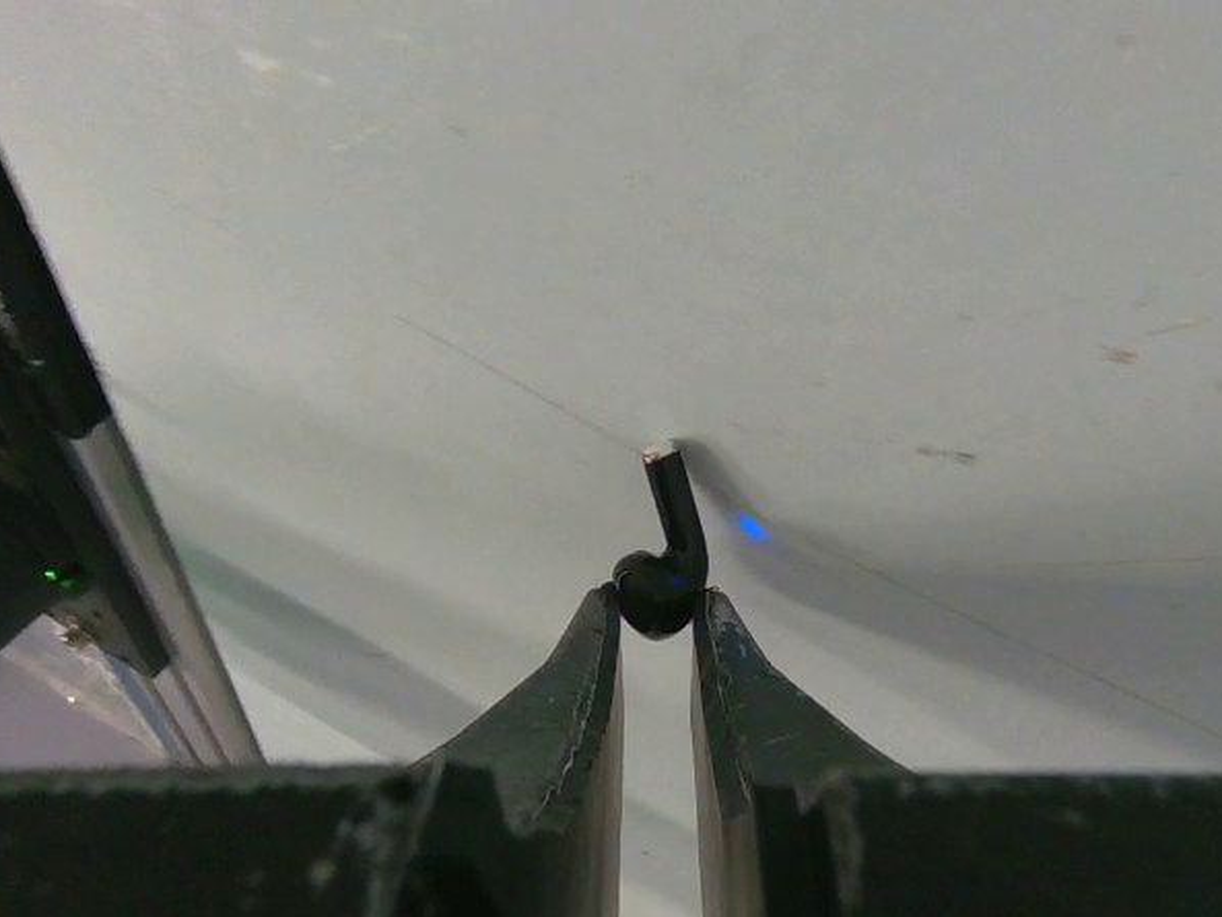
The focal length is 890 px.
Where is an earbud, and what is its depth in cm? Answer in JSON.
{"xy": [660, 582], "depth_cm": 14.1}
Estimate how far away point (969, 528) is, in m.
0.129
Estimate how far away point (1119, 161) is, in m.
0.087
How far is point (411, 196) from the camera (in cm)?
13.3
